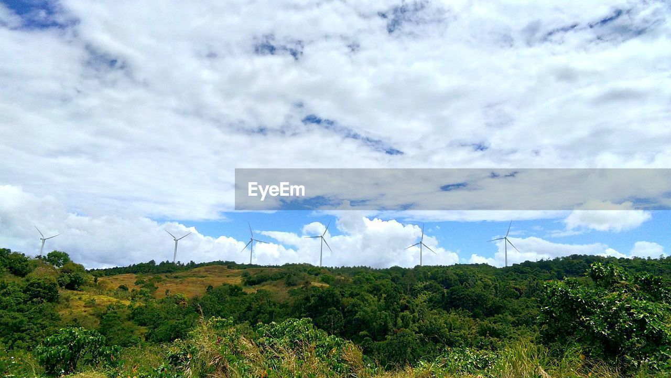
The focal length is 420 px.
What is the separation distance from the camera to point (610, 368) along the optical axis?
9.51 m

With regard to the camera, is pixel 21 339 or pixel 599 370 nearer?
pixel 599 370

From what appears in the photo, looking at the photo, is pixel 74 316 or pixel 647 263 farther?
pixel 647 263

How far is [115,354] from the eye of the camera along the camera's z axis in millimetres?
13055

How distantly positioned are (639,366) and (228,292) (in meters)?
67.0

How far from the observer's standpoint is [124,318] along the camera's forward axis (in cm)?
4706

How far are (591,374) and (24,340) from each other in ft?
143

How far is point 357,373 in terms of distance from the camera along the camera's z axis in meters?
9.17

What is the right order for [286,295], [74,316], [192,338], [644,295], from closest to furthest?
[192,338]
[644,295]
[74,316]
[286,295]

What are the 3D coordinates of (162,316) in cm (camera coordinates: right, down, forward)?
(-2081, 1527, 4994)

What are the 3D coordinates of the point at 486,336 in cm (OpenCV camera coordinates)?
(1828, 1789, 5041)

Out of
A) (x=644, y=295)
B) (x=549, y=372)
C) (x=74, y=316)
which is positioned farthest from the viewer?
(x=74, y=316)

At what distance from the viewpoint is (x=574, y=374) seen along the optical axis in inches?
313

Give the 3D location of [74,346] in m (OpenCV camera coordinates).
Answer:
(-7.59, 4.56, 12.07)

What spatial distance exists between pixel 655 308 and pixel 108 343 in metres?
42.6

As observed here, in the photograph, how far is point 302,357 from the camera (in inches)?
369

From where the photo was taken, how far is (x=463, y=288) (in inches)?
2509

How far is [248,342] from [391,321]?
2006 inches

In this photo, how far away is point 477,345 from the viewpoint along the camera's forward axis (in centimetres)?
4559

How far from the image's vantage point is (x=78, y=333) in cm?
1231

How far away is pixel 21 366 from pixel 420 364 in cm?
1884

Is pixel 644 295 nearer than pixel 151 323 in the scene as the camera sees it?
Yes

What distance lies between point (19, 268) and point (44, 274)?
3.36 meters
